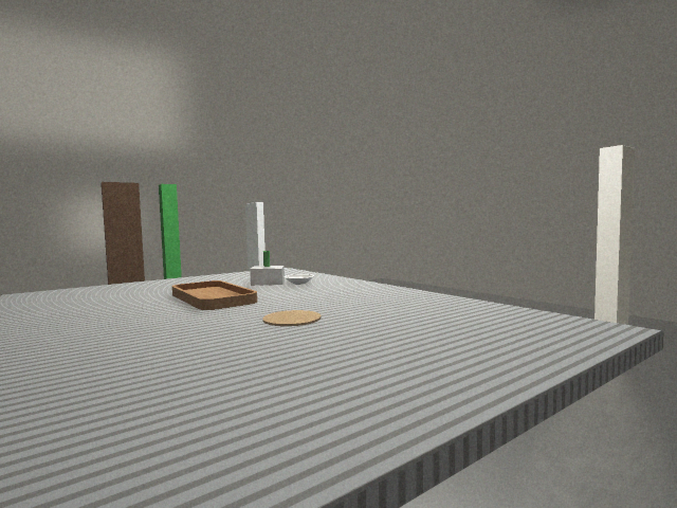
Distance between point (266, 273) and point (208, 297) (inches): 9
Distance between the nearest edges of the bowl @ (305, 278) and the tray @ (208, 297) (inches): 6
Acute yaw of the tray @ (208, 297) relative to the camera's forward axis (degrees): 36
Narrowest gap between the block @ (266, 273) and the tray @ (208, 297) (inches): 3
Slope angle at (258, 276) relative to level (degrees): 90
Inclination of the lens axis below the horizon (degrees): 5
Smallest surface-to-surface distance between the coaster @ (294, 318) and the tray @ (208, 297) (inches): 5
